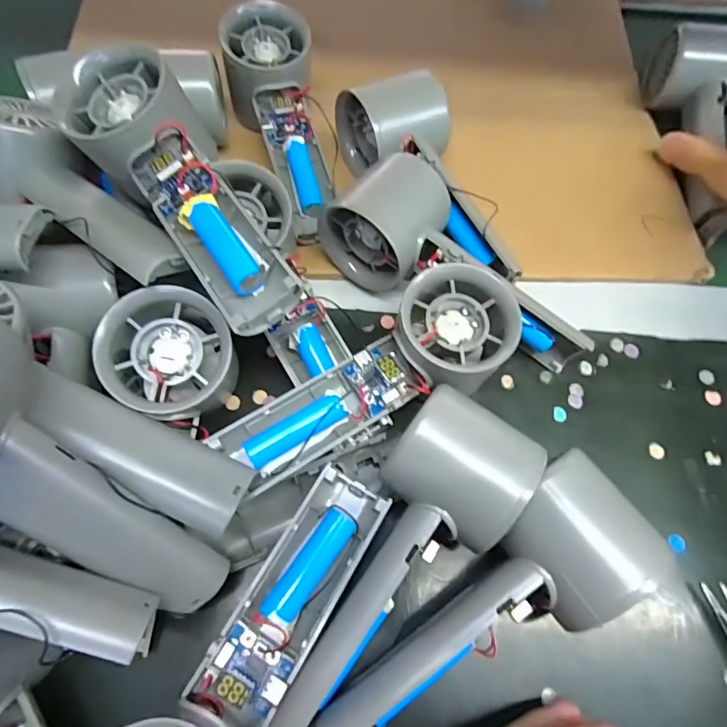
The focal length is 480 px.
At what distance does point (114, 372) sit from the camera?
21.0 cm

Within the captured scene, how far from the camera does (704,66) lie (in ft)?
1.086

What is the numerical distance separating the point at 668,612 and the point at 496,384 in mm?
135

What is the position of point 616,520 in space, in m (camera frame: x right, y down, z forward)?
(0.104, 0.064, 0.195)

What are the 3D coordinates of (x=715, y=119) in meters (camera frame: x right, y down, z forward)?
(0.242, -0.168, 0.327)

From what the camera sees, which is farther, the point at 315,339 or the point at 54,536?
the point at 315,339

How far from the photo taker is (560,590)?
192mm

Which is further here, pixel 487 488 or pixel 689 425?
pixel 689 425

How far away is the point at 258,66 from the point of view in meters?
0.301

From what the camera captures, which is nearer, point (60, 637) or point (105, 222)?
point (60, 637)

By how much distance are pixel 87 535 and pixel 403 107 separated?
0.272 m

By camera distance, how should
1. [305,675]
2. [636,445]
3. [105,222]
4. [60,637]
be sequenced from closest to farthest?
[60,637] → [305,675] → [105,222] → [636,445]

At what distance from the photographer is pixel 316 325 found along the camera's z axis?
25.9 centimetres

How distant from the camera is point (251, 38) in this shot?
30.7cm

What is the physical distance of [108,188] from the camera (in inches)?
10.08

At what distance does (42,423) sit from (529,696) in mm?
232

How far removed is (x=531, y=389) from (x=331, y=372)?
0.118 m

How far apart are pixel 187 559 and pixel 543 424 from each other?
7.53 inches

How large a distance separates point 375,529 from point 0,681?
0.478 feet

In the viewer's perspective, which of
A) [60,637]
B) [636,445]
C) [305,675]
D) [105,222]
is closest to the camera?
[60,637]

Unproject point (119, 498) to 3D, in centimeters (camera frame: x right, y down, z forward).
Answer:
(-9.5, 5.2, 18.5)

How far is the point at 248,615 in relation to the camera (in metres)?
0.198

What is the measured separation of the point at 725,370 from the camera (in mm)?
278
